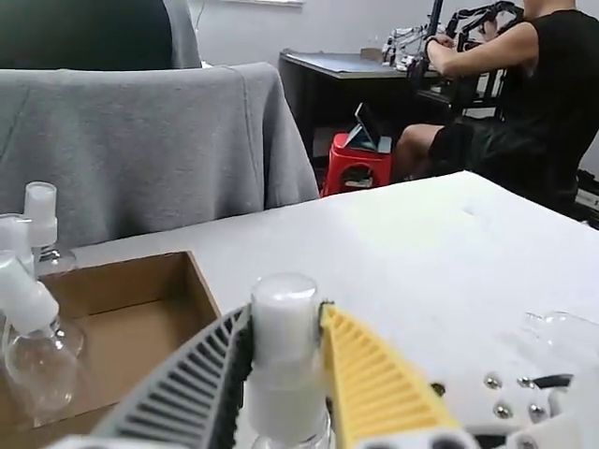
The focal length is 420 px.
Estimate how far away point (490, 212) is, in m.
0.661
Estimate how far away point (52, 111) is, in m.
0.443
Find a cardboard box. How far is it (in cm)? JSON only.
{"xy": [138, 308], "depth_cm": 45.0}
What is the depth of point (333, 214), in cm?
65.2
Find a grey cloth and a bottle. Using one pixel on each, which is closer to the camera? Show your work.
Grey cloth: pixel (146, 152), depth ~ 51.3 cm
Bottle: pixel (287, 413), depth ~ 12.6 cm
Comparison: 12.6 < 51.3
Closer: bottle
